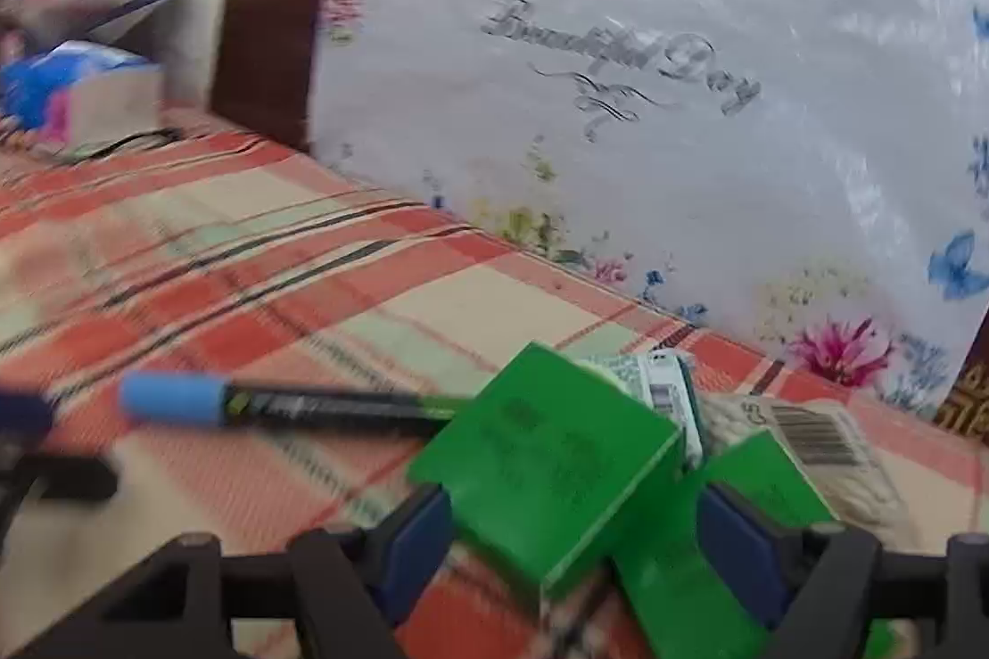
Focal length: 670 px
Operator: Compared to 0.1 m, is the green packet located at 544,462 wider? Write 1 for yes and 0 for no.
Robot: 0
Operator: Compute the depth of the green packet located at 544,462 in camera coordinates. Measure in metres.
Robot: Close to 0.185 m.
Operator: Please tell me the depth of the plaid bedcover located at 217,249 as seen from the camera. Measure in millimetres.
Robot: Maybe 301 mm.
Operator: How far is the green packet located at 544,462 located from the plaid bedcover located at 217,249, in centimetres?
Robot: That's roughly 22.7 cm.
